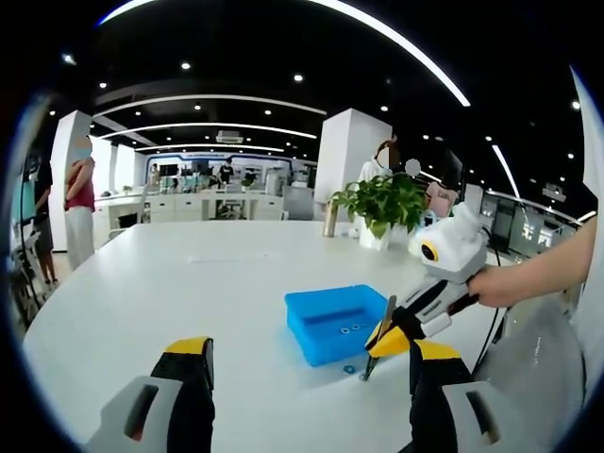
the surface at 406,94 distance from lens (m) = 2.05
the surface at 290,75 distance from lens (m) = 2.02
the surface at 355,159 distance from lens (m) = 2.92
the surface at 271,156 distance from lens (m) = 4.56
the surface at 182,314 distance from lens (m) = 0.28
the surface at 152,208 distance from lens (m) = 1.90
depth to the surface at 188,162 (m) = 4.04
measured distance the surface at 152,208 to the surface at 271,156 (m) = 3.34
